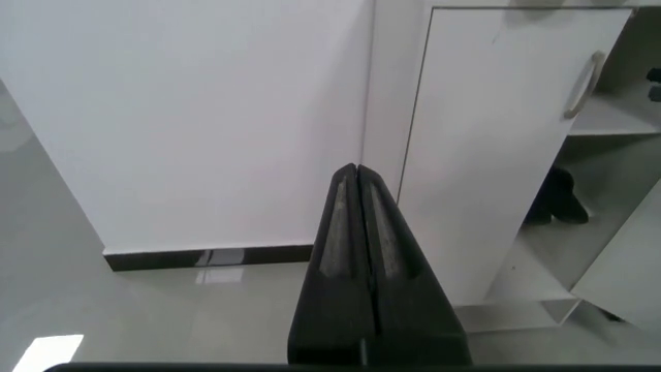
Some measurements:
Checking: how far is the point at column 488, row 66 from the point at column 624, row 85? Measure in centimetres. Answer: 37.5
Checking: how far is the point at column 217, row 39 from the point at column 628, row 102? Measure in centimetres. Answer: 67.3
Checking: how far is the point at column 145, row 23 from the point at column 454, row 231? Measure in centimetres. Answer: 57.1
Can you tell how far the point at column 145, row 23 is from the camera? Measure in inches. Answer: 19.9
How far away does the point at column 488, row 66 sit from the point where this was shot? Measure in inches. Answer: 14.3
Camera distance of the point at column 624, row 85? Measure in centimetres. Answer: 55.6
